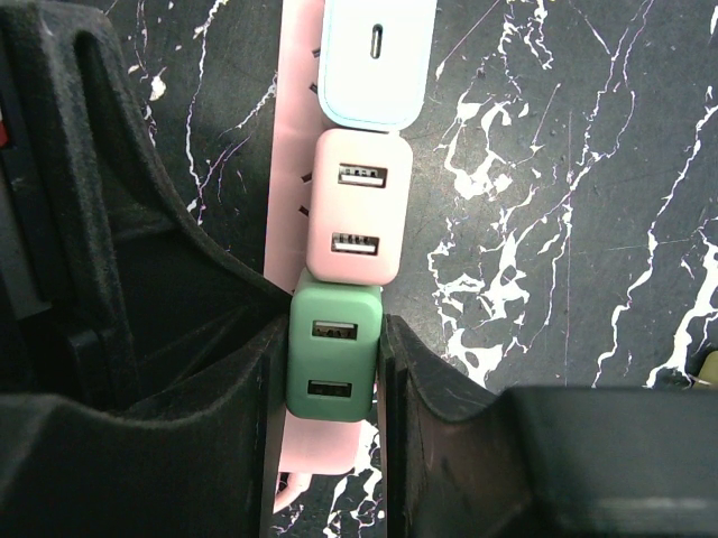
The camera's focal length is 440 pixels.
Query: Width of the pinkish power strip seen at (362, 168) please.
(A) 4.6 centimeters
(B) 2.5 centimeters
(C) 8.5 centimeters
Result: (B) 2.5 centimeters
